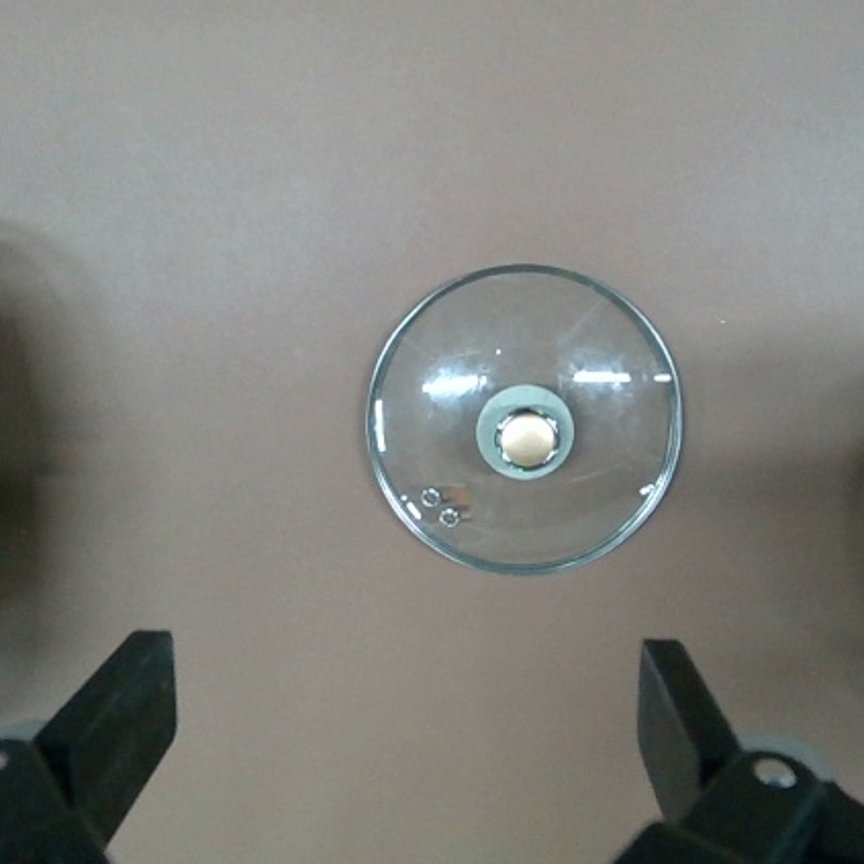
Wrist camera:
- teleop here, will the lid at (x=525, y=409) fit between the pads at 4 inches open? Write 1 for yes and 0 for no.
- 0
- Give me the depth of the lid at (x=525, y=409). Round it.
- about 56 centimetres
